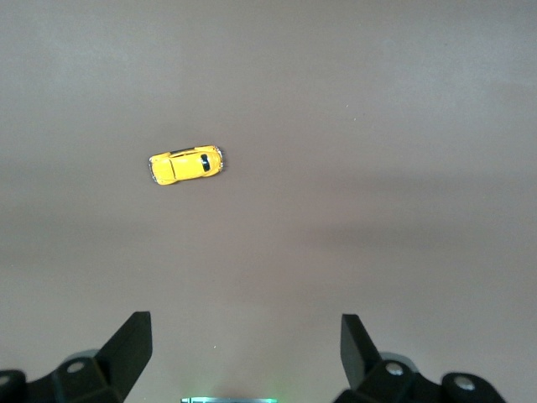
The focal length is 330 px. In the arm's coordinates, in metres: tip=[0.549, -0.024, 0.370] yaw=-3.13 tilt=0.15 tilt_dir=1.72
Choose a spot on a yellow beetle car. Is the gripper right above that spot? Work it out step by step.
Yellow beetle car: pixel (170, 167)
Where the gripper would land: (256, 178)
Error right in the image ≈ -0.126 m
Error up in the image ≈ 0.025 m
Image right, in the arm's axes = (cos(yaw), sin(yaw)) = (cos(-3.13), sin(-3.13)) = (-1.000, -0.012)
Image up, in the arm's axes = (-sin(yaw), cos(yaw)) = (0.012, -1.000)
Move = error right × image right + error up × image up = -0.126 × (-1.000, -0.012) + 0.025 × (0.012, -1.000) = (0.126, -0.023) m
New position = tip + move = (0.549, -0.024) + (0.126, -0.023) = (0.675, -0.047) m
Distance to move = √(0.126² + (-0.023)²) = 0.128 m
Lined up (within 0.02 m)? 0.128 ≥ 0.02, so no
